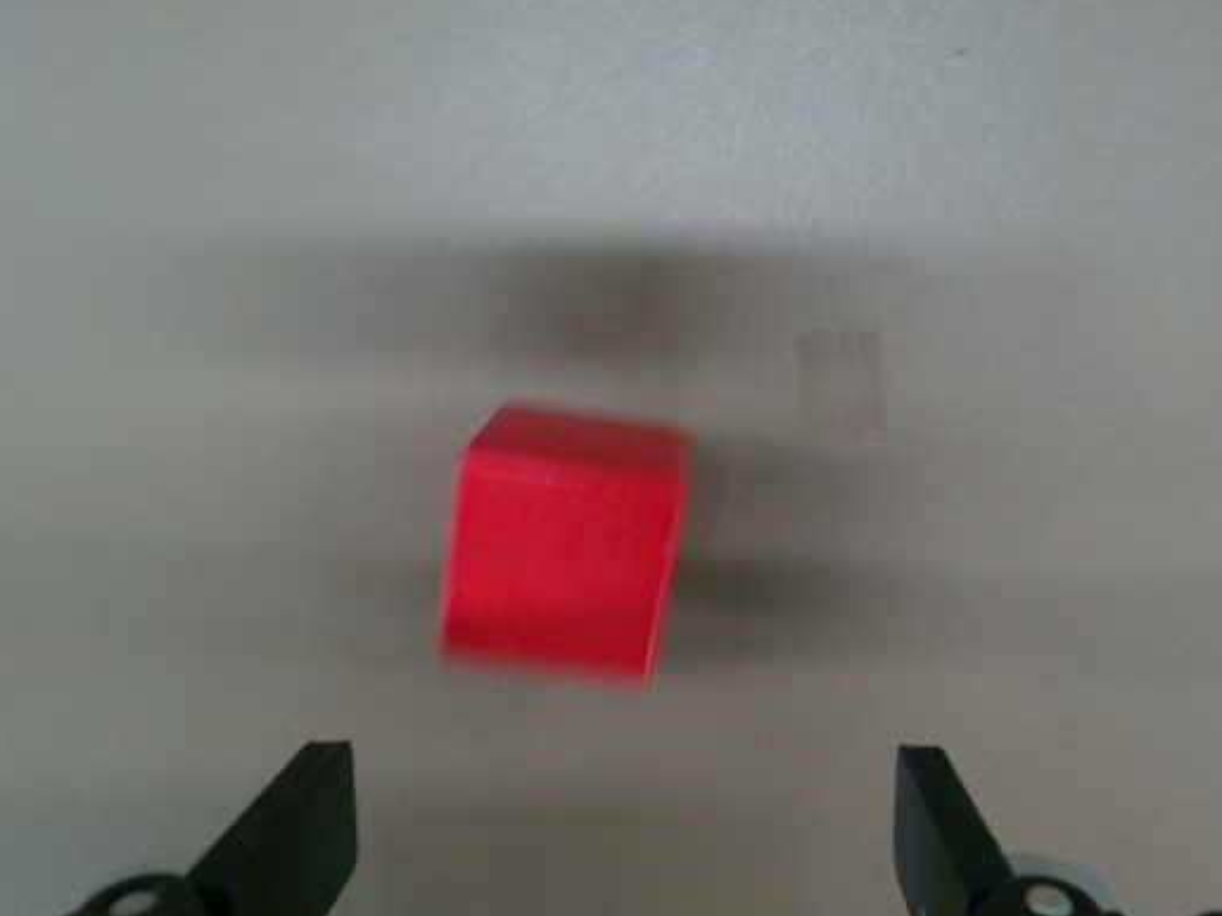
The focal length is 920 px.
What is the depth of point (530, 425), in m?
0.230
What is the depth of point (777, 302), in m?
0.244
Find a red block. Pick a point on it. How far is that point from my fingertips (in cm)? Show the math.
Where the fingertips would meet: pixel (628, 766), depth ≈ 16.4 cm
Red block: pixel (565, 501), depth ≈ 19.8 cm
Forward = object depth - fingertip depth = 19.8 - 16.4 = 3.4 cm
Right of the fingertips ≈ -1.5 cm
Down from the fingertips ≈ -4.4 cm
Distance = √(forward² + right² + down²) = √(3.4² + (-1.5)² + (-4.4)²) = 5.8 cm
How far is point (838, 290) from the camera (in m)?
0.244
